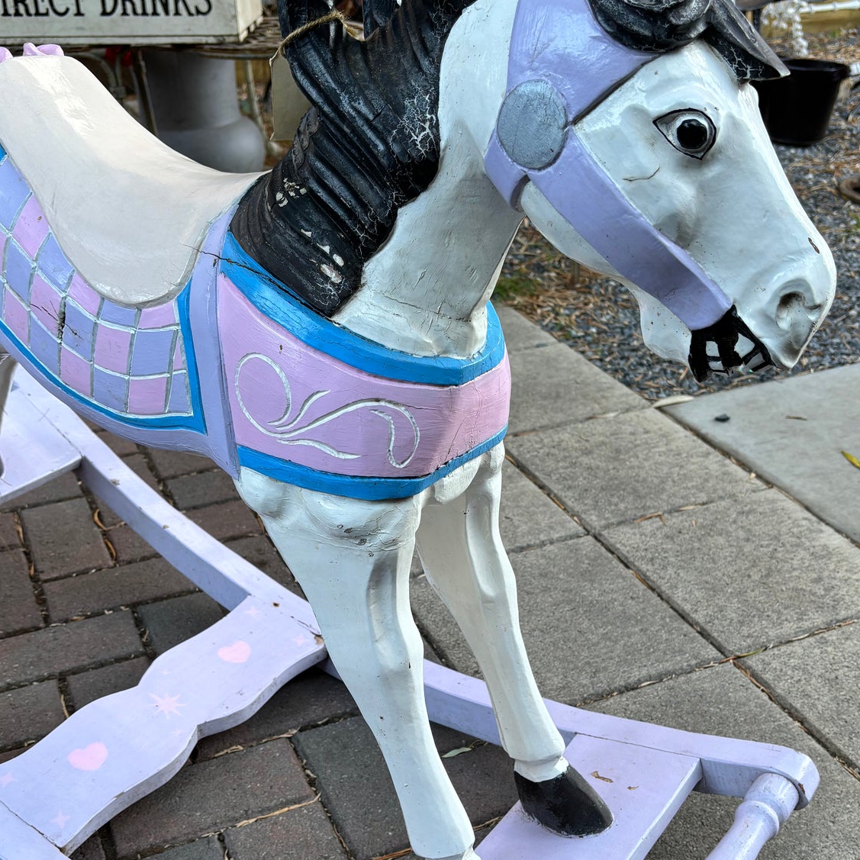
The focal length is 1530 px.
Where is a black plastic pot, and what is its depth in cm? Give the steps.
Pixel: (800, 101)
Opposite edges: (772, 140), (831, 59)
Span in the image = sqrt((831 - 772)^2 + (140 - 59)^2) = 100 px
True span: about 20.7 cm
Depth = focal length * true span / span in the image = 1530 * 20.7 / 100 = 316.7 cm
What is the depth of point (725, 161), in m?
0.887
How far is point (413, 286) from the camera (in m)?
0.996
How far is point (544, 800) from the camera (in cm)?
130.9
